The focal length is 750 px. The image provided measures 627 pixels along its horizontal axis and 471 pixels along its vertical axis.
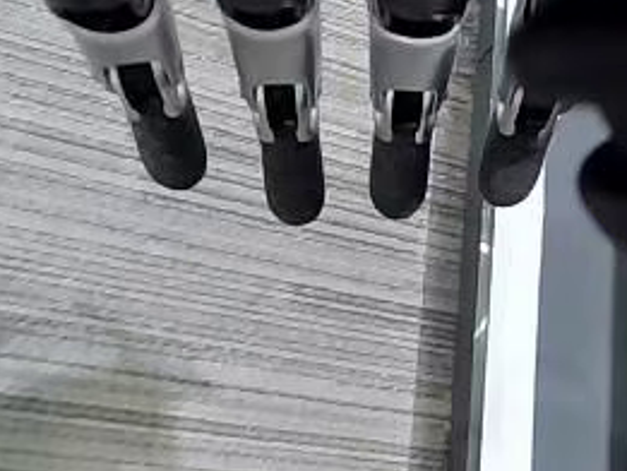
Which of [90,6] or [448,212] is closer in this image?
[90,6]

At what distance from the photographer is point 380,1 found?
0.142m

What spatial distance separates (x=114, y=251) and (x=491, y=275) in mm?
267

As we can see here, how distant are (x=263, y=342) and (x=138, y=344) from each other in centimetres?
8.9

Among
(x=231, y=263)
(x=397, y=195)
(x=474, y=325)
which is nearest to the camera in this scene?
(x=397, y=195)

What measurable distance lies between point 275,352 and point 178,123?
409 millimetres

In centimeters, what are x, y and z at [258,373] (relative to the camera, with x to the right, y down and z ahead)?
(-4.1, 10.3, 55.3)

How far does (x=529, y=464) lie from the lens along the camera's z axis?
442 mm

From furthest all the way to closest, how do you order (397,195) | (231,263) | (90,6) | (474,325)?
1. (231,263)
2. (474,325)
3. (397,195)
4. (90,6)

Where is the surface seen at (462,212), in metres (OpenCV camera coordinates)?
(0.127, -0.019, 0.642)

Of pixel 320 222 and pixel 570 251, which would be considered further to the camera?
pixel 320 222

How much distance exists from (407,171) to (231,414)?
38.5 cm

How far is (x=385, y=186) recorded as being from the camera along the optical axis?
201mm

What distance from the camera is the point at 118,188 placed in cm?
57.0

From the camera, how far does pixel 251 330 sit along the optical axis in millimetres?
562

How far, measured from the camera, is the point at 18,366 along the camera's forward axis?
1.685 ft

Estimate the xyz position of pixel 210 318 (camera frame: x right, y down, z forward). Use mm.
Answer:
(-76, 62, 556)

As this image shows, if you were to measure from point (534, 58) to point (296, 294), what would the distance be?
0.517 meters

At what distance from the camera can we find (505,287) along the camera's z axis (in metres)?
0.482

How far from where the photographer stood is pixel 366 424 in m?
0.563

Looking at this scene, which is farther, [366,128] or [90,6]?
[366,128]

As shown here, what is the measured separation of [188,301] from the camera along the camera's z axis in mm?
557

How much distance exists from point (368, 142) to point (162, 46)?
1.641ft
